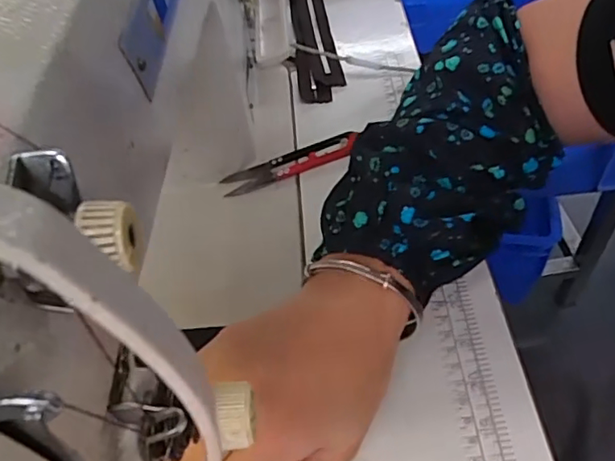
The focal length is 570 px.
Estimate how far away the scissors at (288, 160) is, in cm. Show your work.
Edges: (220, 183), (359, 132)
Actual span parallel to the image plane ≈ 10.9 cm
Span in the image = √((359 − 220)² + (183 − 132)²) = 148 px
Depth = focal length × actual span / span in the image = 570 × 10.9 / 148 = 42.0 cm
